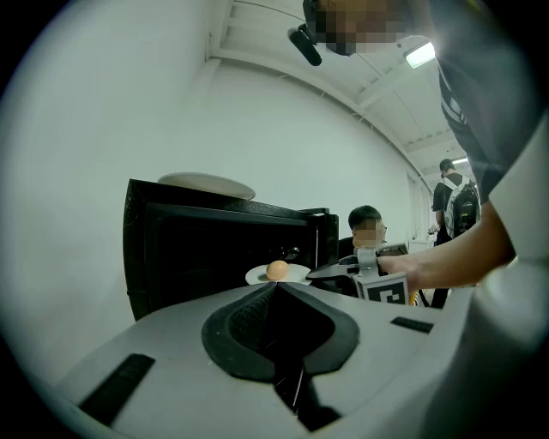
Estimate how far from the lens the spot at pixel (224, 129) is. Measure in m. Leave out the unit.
0.869
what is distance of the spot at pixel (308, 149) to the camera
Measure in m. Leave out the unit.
1.137
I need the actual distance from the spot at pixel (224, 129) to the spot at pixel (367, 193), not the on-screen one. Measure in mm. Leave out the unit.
1727
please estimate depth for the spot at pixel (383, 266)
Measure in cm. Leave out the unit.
15.5
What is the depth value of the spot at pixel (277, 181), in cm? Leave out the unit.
103.3
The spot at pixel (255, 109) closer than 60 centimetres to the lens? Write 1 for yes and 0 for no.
0
